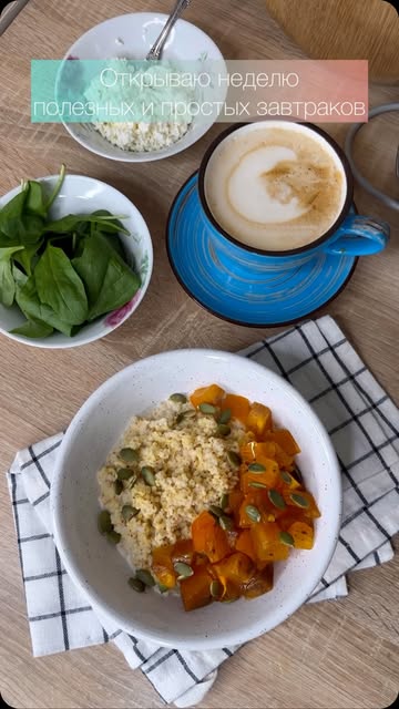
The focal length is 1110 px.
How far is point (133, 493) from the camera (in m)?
0.735
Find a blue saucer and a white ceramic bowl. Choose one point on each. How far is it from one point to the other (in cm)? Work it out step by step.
Blue saucer: at (239, 286), depth ≈ 80.5 cm
White ceramic bowl: at (109, 561), depth ≈ 73.5 cm
Difference in the image plane ≈ 20.6 cm
Depth difference = 80.5 - 73.5 = 7.0 cm
Total distance = sqrt(difference in the image plane^2 + depth difference^2) = sqrt(20.6^2 + 7.0^2) = 21.8 cm
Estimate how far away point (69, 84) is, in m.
0.839
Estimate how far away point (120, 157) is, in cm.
81.5
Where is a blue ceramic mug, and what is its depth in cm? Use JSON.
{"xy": [327, 242], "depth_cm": 74.3}
